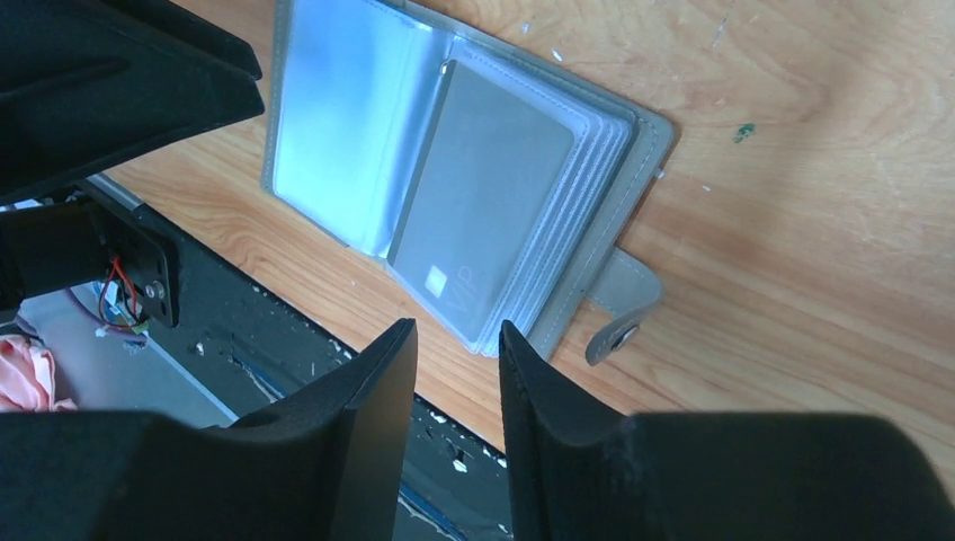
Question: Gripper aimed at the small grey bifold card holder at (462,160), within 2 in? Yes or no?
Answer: yes

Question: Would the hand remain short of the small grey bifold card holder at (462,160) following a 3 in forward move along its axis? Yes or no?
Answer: no

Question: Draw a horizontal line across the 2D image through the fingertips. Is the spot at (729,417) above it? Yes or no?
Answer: no

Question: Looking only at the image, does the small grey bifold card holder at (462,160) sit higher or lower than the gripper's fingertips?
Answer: higher

